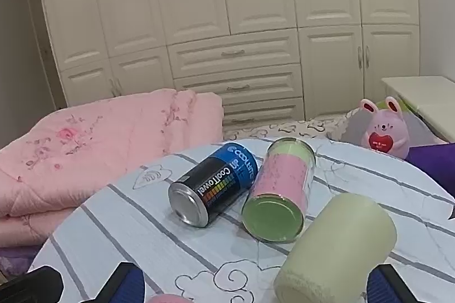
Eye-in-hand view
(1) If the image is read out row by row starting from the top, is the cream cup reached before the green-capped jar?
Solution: no
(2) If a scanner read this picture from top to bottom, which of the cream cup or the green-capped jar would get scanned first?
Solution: the green-capped jar
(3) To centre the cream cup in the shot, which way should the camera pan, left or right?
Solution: right
